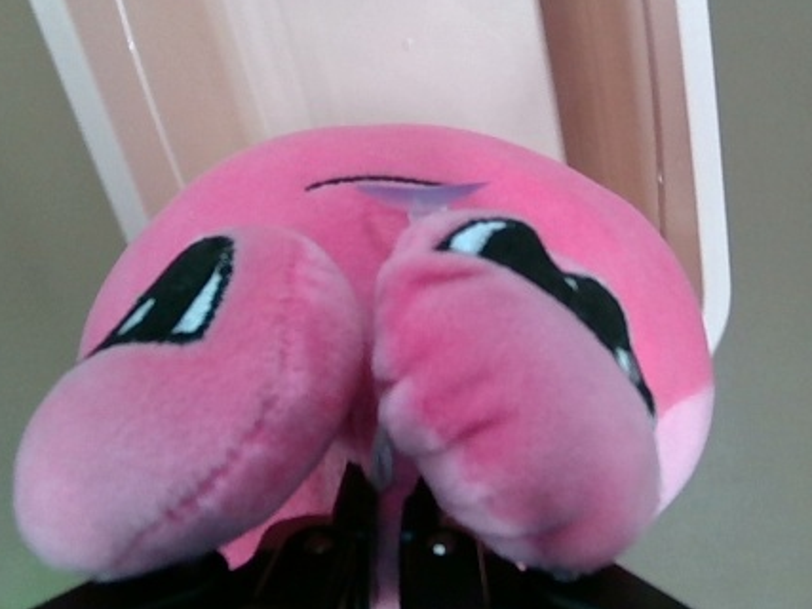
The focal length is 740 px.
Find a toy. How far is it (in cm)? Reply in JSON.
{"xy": [406, 301], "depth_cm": 12.3}
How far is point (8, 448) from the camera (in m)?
0.499
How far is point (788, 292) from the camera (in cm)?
47.9
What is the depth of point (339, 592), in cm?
10.7
